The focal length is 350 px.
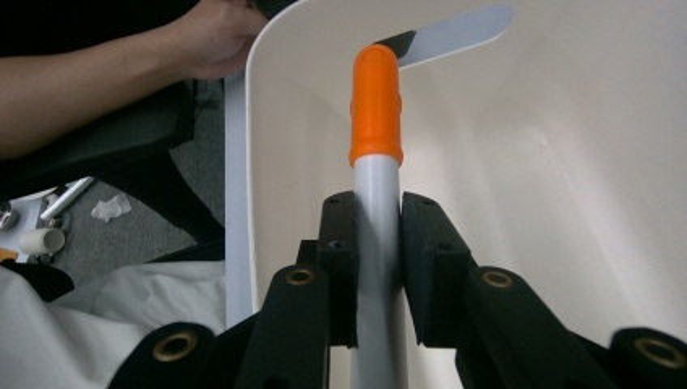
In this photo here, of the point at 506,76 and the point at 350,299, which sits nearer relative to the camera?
the point at 350,299

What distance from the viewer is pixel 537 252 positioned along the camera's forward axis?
0.707 feet

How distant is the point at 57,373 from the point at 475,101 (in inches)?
15.12

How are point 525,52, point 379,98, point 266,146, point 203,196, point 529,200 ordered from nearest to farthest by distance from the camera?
1. point 379,98
2. point 266,146
3. point 525,52
4. point 529,200
5. point 203,196

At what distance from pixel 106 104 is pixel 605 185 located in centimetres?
40.6

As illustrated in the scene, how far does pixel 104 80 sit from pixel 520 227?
357mm

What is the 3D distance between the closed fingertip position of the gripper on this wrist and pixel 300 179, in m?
0.074

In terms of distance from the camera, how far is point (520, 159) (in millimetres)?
246

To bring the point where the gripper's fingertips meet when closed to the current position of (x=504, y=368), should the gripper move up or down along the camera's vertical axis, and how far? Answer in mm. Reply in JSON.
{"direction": "down", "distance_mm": 19}

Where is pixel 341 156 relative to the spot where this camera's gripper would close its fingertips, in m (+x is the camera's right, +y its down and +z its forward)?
(-0.010, -0.032, 0.127)

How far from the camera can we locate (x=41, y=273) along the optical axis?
448 mm

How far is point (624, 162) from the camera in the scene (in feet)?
0.663

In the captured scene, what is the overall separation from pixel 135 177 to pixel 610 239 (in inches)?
17.76

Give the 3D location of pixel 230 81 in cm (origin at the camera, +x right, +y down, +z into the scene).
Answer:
(-11.7, -11.8, 36.7)

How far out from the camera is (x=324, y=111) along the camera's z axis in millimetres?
220

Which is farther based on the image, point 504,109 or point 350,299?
point 504,109

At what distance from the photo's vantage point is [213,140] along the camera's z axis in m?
1.256

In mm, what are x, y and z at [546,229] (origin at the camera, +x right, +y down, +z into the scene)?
(127, 22, 219)

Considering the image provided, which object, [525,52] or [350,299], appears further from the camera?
[525,52]

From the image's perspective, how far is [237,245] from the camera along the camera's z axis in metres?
0.292

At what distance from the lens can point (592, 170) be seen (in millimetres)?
226

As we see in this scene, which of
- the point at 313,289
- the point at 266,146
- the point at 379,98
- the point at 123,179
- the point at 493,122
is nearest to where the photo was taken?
the point at 313,289

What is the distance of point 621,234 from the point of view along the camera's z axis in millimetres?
211

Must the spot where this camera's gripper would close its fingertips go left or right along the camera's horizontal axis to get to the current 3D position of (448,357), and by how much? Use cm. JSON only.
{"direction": "right", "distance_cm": 5.6}

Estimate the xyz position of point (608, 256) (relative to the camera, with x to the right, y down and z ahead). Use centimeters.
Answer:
(15.7, 3.7, 20.7)

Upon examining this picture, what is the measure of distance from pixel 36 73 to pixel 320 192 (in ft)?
0.968
